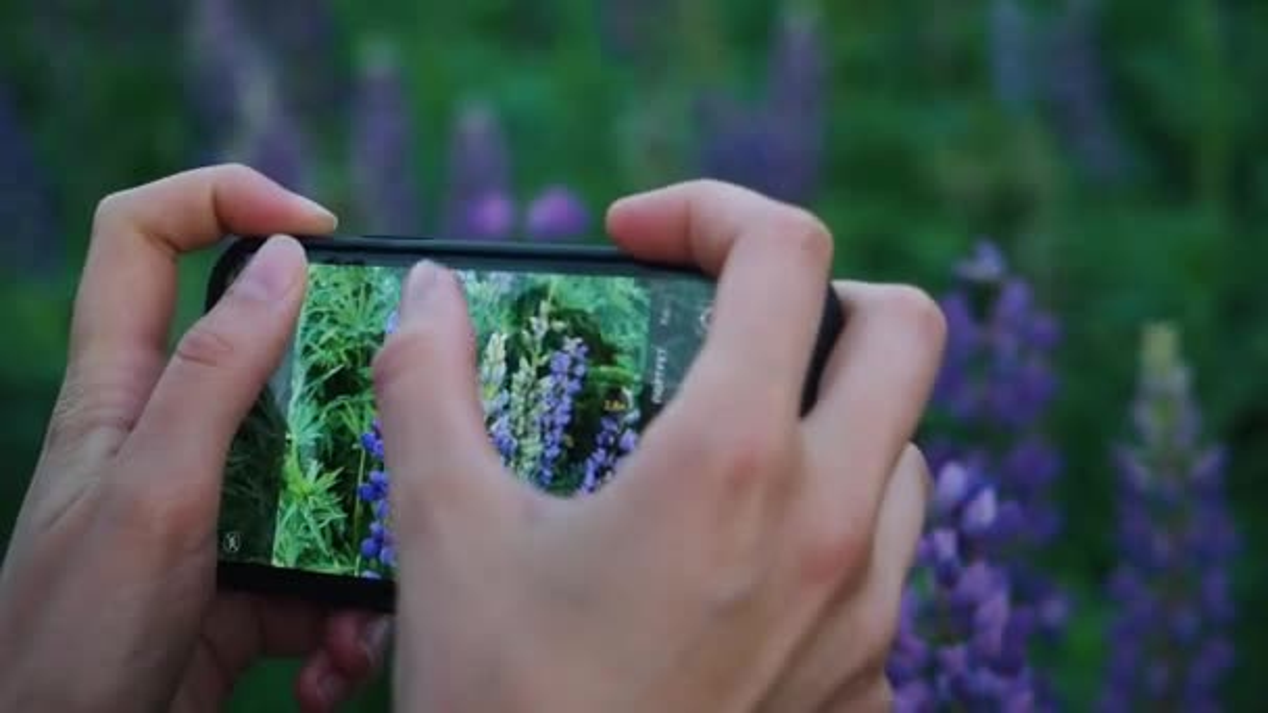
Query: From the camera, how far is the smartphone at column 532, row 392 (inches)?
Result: 24.7 in.
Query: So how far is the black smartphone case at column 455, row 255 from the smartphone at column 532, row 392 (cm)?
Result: 3.7 cm.
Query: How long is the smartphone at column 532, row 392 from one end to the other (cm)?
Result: 13.8 cm.
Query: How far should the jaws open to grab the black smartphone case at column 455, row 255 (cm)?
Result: 8.2 cm.
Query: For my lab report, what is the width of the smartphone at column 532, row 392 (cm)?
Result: 6.6 cm.
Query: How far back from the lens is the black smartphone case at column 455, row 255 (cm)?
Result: 63.9 cm.
